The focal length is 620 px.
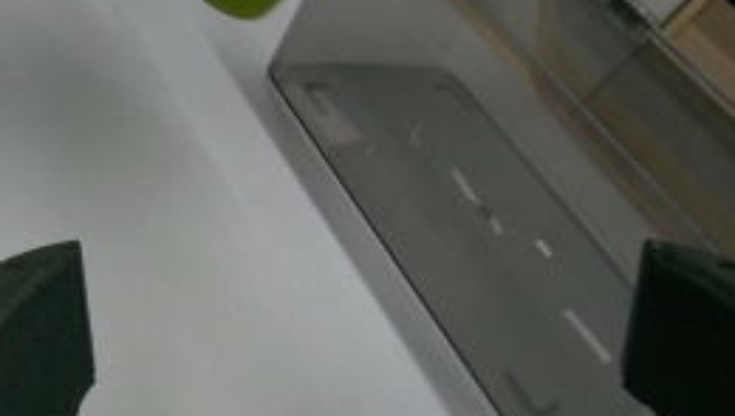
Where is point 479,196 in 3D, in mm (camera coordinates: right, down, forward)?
(39, -4, 225)

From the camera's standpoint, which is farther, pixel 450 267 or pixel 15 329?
pixel 450 267

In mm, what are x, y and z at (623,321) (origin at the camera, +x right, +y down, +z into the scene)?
(79, 35, 198)

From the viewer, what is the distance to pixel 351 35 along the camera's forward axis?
0.256 meters

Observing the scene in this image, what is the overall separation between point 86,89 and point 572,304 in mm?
192

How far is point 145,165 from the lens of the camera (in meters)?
0.219

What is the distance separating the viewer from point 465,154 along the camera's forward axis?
0.227 metres

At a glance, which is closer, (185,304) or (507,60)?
(185,304)

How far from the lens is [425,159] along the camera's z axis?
0.782 ft

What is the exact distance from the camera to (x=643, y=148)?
34.9 centimetres

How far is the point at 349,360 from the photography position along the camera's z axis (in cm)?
21.2

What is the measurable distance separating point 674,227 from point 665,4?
4.441 feet

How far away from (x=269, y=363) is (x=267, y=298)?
2.5 cm

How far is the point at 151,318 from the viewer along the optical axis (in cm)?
18.0

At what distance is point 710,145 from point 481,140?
171 mm

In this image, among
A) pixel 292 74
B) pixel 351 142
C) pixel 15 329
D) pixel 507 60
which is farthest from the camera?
pixel 292 74

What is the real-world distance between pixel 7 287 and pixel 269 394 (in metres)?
0.124

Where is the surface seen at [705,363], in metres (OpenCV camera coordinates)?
(0.044, 0.021, 0.085)

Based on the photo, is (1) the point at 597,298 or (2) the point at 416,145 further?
(2) the point at 416,145

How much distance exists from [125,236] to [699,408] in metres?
0.165

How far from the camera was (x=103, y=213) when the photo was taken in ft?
0.639

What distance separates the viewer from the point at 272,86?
29.5 cm

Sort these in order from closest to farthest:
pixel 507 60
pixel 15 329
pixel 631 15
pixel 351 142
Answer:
pixel 15 329 < pixel 507 60 < pixel 351 142 < pixel 631 15
